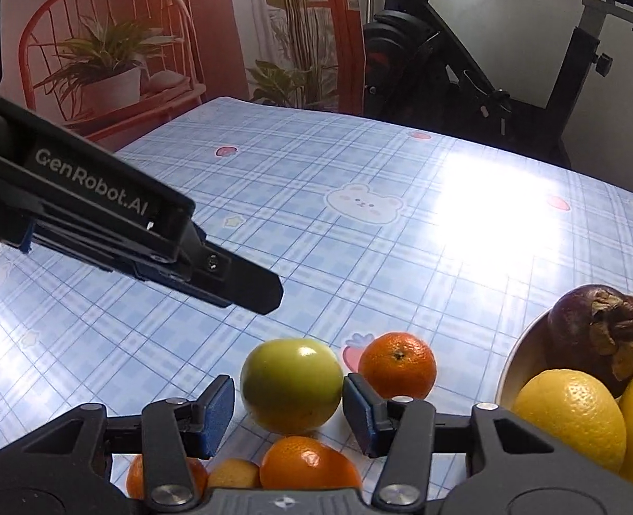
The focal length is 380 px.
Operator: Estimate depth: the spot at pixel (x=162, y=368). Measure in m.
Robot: 0.196
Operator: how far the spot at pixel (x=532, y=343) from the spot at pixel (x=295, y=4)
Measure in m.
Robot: 0.958
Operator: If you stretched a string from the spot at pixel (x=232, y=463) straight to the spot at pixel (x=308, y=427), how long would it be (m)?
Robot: 0.043
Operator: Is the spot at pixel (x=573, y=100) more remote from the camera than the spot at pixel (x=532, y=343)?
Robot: yes
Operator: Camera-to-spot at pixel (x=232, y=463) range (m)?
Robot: 0.144
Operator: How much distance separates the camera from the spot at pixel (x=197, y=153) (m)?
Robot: 0.408
